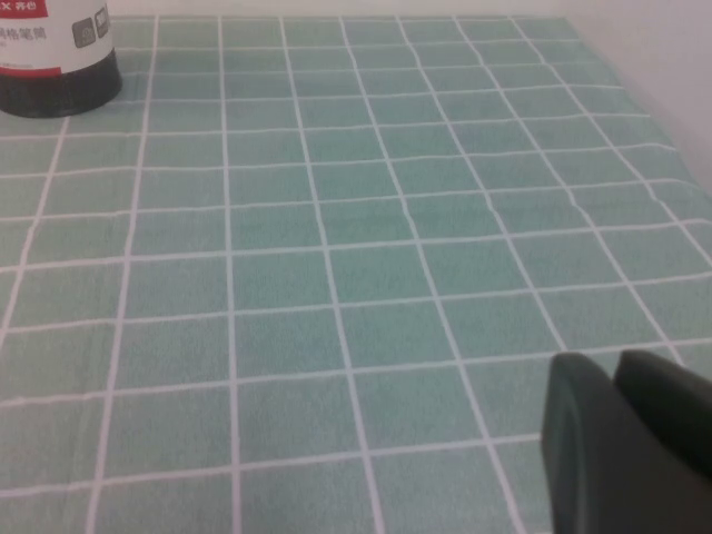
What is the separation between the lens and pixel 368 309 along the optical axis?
287mm

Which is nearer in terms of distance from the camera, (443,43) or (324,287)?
(324,287)

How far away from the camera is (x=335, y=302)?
11.41 inches

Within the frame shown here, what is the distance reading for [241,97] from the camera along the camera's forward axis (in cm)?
41.7

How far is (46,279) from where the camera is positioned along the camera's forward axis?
0.29 metres

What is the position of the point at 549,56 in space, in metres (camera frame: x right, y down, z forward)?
(0.149, -0.161, 0.497)

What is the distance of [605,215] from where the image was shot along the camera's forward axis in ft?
1.17

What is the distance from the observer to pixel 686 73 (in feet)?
1.59

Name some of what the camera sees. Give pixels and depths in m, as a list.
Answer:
- cup (56, 67): 0.370 m

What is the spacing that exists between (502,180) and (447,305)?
0.365 feet

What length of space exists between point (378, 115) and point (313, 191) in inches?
3.66

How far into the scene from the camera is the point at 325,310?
285 mm

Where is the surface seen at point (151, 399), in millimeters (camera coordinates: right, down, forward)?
(-72, 46, 247)

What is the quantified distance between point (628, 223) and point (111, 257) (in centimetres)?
25.8

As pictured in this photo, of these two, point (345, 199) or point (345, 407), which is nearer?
point (345, 407)

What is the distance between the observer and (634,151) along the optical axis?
40.7 cm

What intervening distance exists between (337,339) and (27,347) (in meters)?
0.12
